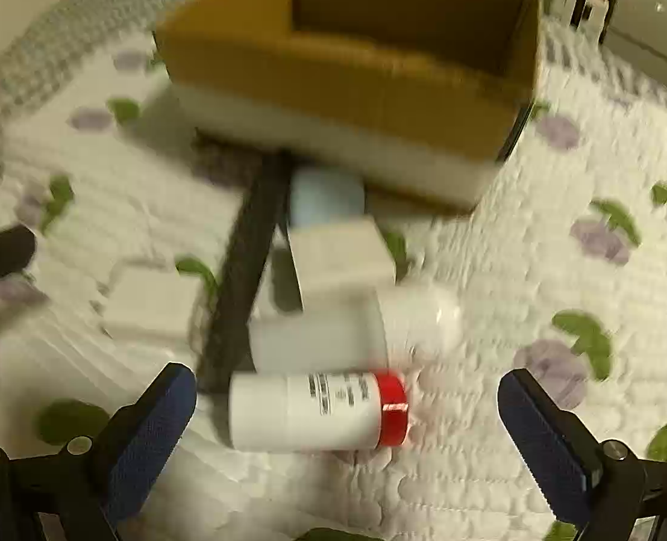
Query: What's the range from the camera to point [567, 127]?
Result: I'd estimate 10.2 inches.
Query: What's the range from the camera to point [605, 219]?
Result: I'd estimate 8.4 inches.
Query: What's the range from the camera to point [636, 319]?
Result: I'd estimate 6.9 inches.
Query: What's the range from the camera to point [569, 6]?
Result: I'd estimate 40.2 inches.
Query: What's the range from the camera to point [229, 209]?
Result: I'd estimate 9.1 inches.
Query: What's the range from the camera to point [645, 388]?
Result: I'd estimate 6.0 inches.
